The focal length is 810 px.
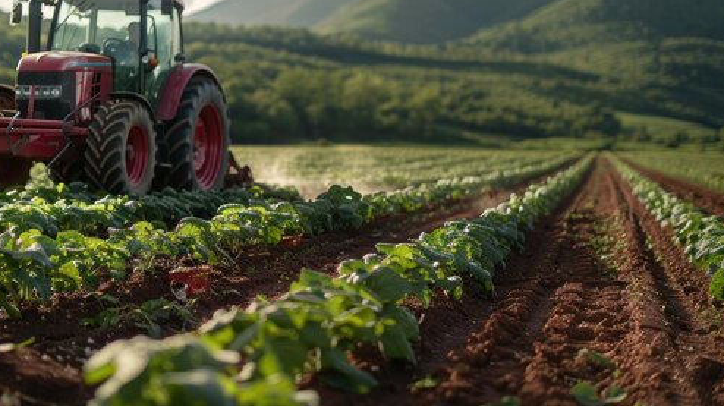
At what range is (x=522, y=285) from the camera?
283 inches

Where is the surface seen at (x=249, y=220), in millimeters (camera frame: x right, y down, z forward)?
(-1050, 165, 7517)

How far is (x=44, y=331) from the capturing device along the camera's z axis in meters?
4.60

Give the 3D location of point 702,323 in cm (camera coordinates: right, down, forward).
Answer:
(251, 88, 609)

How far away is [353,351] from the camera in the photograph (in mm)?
4124

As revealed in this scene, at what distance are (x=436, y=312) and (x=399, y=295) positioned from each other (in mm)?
1321

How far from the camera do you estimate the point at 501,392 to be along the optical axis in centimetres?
387

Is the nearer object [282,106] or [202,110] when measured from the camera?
[202,110]

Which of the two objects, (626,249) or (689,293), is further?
(626,249)

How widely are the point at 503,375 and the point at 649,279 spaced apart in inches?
161

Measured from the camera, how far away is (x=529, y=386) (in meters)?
3.87

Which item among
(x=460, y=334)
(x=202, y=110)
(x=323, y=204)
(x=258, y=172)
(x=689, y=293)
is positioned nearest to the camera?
(x=460, y=334)

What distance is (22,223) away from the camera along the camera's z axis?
6477 millimetres

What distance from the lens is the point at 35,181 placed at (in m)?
12.2

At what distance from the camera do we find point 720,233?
8.54 metres

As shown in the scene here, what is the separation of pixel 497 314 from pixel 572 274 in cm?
282

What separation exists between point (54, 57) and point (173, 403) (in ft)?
26.4

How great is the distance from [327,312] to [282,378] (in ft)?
3.28

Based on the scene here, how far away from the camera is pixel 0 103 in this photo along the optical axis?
1016 cm

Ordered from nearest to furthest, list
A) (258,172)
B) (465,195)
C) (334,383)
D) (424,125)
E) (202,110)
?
(334,383)
(202,110)
(465,195)
(258,172)
(424,125)

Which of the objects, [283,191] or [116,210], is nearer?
[116,210]

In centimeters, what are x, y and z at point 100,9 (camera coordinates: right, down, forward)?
(-343, -254, 1039)

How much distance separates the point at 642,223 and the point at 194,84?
7593mm
